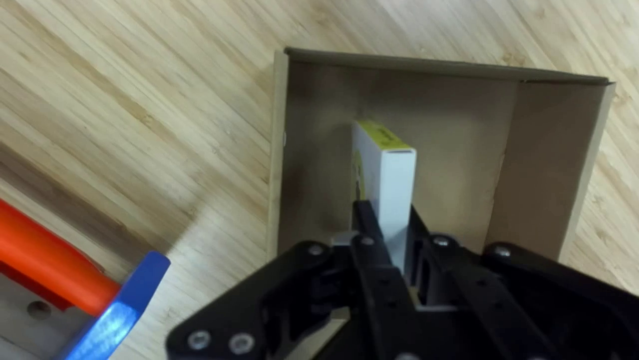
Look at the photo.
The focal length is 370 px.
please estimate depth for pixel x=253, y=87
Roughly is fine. 24 cm
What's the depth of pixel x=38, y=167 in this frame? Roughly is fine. 24 cm
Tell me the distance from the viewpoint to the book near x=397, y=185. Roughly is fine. 14 cm
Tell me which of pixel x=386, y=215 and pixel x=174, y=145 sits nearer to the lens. pixel x=386, y=215
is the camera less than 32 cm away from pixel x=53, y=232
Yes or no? yes
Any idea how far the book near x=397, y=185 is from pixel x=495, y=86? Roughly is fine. 17 cm
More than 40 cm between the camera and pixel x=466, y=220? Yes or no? no
